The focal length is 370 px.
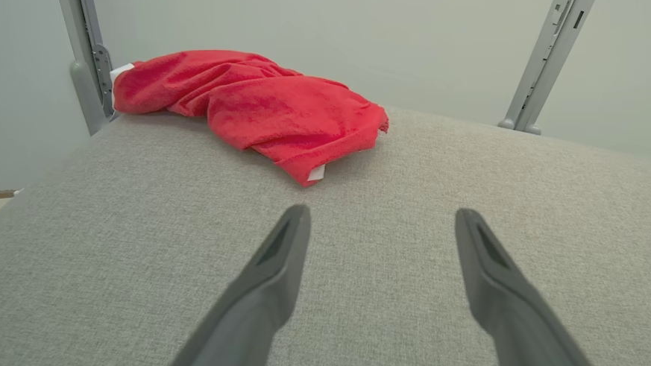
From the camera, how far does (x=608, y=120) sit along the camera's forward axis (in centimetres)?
80.1

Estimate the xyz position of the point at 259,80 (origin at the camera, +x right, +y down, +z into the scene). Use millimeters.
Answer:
(-59, -93, 345)

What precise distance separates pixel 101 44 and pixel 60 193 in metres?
0.744

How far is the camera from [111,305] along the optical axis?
23.5 cm

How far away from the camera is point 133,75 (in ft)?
1.282

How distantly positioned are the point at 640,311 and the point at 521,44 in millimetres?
680

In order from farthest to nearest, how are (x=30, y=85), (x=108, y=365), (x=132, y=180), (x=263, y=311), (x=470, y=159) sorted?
(x=30, y=85) → (x=470, y=159) → (x=132, y=180) → (x=108, y=365) → (x=263, y=311)

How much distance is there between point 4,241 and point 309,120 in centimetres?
24.5

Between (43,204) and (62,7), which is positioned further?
(62,7)

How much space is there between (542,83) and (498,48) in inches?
5.53

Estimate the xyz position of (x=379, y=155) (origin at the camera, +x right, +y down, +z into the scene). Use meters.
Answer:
(0.058, -0.030, 0.383)

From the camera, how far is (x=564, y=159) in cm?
42.8

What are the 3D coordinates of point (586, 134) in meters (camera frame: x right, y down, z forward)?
(0.650, -0.124, 0.830)

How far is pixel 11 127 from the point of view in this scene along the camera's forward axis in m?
0.669

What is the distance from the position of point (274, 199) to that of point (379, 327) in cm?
14.0

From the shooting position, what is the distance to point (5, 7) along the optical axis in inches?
24.43

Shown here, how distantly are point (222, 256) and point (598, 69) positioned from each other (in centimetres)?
89.4

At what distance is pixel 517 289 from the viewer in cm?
6.9

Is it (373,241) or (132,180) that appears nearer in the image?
(373,241)

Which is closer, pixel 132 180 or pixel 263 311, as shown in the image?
pixel 263 311

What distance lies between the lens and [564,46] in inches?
29.11

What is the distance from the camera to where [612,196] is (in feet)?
1.189

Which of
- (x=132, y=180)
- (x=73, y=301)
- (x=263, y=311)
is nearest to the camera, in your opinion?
(x=263, y=311)
